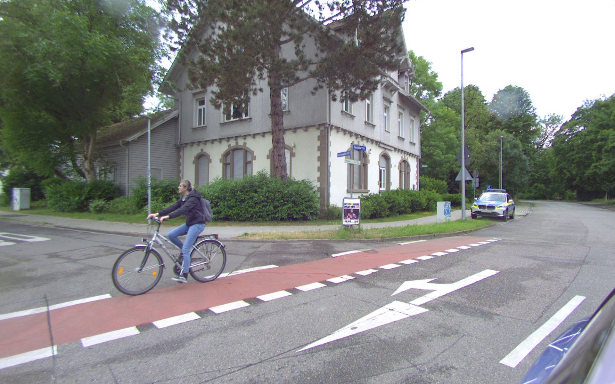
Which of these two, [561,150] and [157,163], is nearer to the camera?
[157,163]

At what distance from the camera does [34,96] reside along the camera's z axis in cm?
1711

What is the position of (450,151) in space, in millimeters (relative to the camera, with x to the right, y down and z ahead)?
(16978, -4075, 36732)

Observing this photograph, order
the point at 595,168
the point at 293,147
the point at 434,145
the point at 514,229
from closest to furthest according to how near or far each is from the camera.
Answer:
the point at 514,229
the point at 293,147
the point at 434,145
the point at 595,168

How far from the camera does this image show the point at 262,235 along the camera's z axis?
10.2 metres

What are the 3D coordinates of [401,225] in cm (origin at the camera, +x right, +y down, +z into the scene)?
(397, 147, 1290)

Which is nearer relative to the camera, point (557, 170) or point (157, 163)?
point (157, 163)

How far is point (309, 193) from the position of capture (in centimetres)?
1424

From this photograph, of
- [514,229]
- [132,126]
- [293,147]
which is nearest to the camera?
[514,229]

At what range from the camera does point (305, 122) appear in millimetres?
16902

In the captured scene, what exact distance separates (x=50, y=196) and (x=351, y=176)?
1888cm

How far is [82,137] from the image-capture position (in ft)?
68.2

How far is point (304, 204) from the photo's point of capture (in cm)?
1376

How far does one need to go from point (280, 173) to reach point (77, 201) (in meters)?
13.1

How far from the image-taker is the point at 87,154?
66.1 feet

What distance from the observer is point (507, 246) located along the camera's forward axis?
8739 mm

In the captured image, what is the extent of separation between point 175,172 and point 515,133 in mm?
48869

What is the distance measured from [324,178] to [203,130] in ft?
33.4

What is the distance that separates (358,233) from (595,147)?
2389 inches

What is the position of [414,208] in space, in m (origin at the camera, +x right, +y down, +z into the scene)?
(7.15, 1.23, 20.56)

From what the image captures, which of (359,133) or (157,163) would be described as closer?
(359,133)

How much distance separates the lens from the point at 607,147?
36639 mm

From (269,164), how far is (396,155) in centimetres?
1118
